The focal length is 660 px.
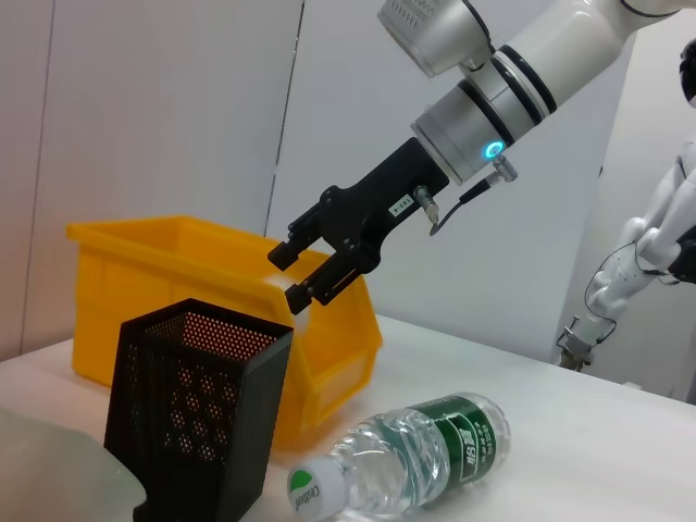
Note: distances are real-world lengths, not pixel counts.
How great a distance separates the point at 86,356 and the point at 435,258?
0.47 m

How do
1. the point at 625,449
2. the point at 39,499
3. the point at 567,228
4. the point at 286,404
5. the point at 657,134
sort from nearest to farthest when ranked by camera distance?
the point at 39,499, the point at 286,404, the point at 625,449, the point at 567,228, the point at 657,134

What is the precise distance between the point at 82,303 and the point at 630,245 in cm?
168.9

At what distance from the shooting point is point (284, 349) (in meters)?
0.38

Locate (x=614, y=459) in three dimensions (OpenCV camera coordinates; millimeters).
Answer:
(232, 166, 567)

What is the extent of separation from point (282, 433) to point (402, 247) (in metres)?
0.45

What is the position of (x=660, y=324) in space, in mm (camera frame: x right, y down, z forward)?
(1209, 231, 2530)

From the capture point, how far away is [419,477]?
40.3cm

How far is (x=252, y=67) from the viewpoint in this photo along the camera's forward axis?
0.78 meters

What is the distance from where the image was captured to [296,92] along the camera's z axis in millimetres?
871

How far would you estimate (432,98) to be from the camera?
0.82 m

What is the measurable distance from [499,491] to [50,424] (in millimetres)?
304

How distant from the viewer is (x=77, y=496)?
31.6 cm

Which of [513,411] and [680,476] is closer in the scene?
[680,476]

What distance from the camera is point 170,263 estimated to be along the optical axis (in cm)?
46.1

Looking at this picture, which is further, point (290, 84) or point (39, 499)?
point (290, 84)

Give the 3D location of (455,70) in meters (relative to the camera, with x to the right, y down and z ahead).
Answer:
(0.138, -0.234, 0.804)

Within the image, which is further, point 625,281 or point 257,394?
point 625,281

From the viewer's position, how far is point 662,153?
2.42 m

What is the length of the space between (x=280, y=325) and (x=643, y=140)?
239.4 cm

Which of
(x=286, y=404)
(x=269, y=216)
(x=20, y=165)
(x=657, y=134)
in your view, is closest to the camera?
(x=286, y=404)

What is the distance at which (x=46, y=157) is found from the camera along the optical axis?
1.736 feet

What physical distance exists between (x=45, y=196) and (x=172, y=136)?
167mm
